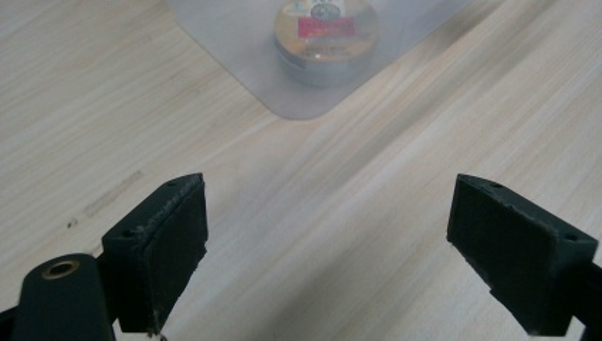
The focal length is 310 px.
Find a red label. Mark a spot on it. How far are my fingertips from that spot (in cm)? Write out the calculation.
Where the fingertips would meet: pixel (327, 191), depth: about 11.4 cm
Red label: pixel (337, 27), depth: about 21.6 cm
Ahead = object depth - fingertip depth = 21.6 - 11.4 = 10.2 cm
Right of the fingertips: about 1.6 cm
Down from the fingertips: about -10.8 cm
Straight-line distance = sqrt(ahead^2 + right^2 + down^2) = sqrt(10.2^2 + 1.6^2 + (-10.8)^2) = 14.9 cm
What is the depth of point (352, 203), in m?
0.176
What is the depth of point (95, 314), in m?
0.050
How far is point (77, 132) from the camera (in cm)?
21.2
